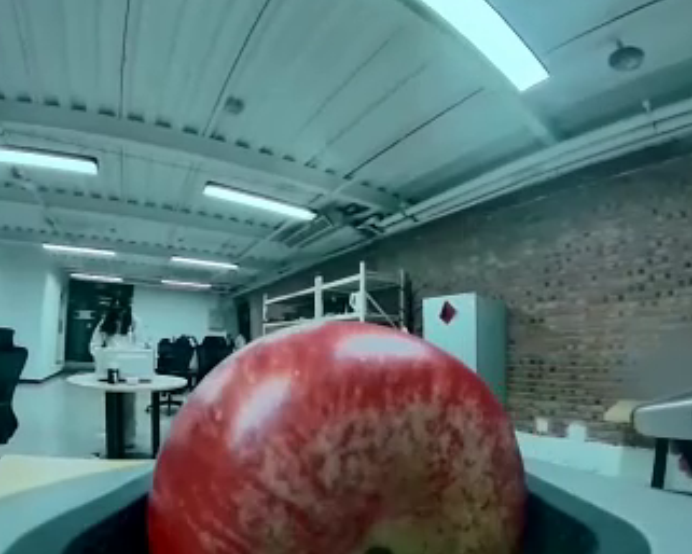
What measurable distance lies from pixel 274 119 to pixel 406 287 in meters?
2.296

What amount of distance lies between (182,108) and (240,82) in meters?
0.573

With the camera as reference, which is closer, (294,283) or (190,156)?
(190,156)

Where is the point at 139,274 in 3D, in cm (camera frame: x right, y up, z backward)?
(-327.1, 8.4, -461.5)

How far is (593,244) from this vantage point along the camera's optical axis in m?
2.245

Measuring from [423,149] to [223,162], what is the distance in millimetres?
1815

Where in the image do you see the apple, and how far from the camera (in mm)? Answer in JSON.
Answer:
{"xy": [337, 507], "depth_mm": 56}

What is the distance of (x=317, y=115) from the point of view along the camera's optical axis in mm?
2474

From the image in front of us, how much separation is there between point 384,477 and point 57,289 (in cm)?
635.5

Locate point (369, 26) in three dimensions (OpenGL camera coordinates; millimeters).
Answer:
(149, 1467, -1677)

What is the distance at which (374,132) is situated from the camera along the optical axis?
2713mm

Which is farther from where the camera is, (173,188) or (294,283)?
(294,283)

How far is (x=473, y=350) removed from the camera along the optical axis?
7.735ft

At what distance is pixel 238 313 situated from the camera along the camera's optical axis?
5.177 metres

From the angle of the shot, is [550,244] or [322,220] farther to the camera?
[322,220]

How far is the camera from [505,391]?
8.595 ft

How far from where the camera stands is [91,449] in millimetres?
2277

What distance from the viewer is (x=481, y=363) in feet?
7.792
